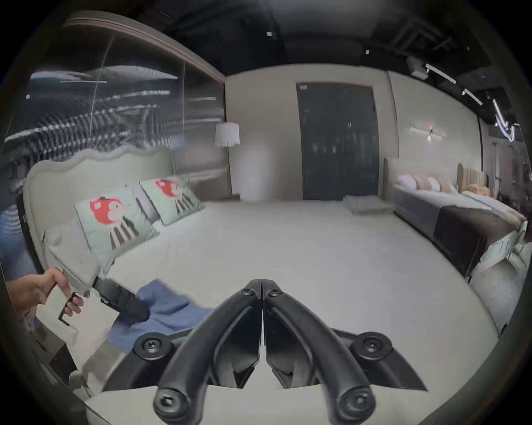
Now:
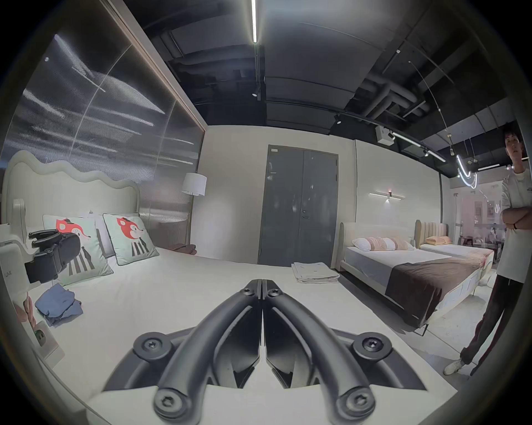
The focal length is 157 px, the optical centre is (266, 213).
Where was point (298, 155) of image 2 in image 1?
[330, 90]
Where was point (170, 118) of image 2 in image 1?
[185, 80]
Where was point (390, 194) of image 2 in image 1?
[431, 131]
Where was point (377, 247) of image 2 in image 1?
[422, 186]
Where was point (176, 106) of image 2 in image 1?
[187, 66]
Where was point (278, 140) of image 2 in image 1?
[306, 77]
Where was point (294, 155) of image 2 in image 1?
[326, 90]
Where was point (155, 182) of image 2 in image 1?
[187, 141]
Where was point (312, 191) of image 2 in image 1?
[351, 125]
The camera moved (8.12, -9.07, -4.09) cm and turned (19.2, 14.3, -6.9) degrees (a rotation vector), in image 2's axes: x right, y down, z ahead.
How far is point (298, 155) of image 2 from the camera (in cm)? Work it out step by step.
In image 1: (330, 90)
Lens distortion: too large to triangulate
Depth by eye ~ 290.9 cm
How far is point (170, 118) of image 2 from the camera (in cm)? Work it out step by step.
In image 1: (185, 80)
Lens distortion: too large to triangulate
Depth by eye ~ 175.5 cm
